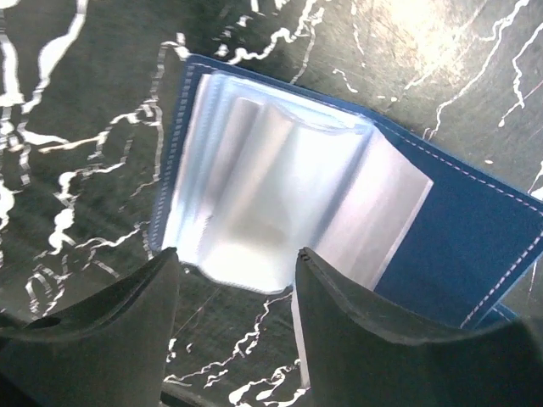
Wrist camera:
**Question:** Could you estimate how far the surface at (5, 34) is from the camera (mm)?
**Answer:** about 146 millimetres

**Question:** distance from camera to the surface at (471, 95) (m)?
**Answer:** about 0.159 metres

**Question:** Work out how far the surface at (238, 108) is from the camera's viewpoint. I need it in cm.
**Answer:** about 14.7 centimetres

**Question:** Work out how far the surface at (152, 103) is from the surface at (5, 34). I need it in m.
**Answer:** about 0.067 metres

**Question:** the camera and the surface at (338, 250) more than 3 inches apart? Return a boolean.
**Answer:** true

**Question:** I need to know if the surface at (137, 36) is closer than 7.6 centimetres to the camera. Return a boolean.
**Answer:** false

